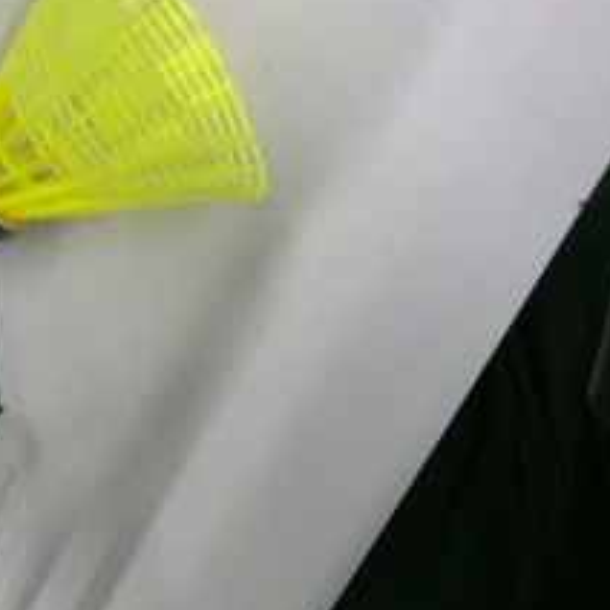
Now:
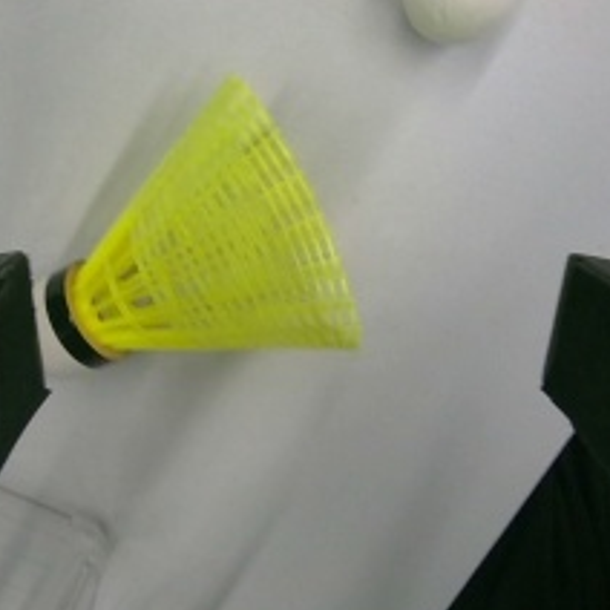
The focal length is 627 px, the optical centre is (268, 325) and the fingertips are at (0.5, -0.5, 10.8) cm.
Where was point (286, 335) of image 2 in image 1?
[199, 197]
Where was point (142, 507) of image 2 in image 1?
[66, 406]
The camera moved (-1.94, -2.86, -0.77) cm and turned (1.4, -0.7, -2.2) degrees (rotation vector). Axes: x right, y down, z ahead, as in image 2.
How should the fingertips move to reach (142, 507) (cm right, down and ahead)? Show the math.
Match in image 1: (66, 406)
Lens distortion: small
With the camera's turn undone = (66, 406) rotated by (-1.4, 0.7, 2.2) degrees = (71, 414)
Disparity in y = 414 - 507 = -93 px
Pixels from centre = 414 - 325 = 89 px
Depth = (focal length × move down - pixels from centre × move ahead) / disparity = (627 × (-2.86) - 89 × (-0.77)) / (-93) = (-1793.22 - (-68.53)) / (-93) = -1724.69 / (-93) = 18.5 cm
Right of the camera = (x - centre x) × depth / focal length = (142 - 268) × 18.5 / 627 = -3.7 cm
Down from the camera = (y - centre y) × depth / focal length = (507 - 325) × 18.5 / 627 = 5.4 cm
From the fingertips = (right, down, depth) - fingertips = (-3.7, 5.4, 18.5) - (0.5, -0.5, 10.8) = (-4.2, 5.9, 7.7) cm
Between the fingers? no
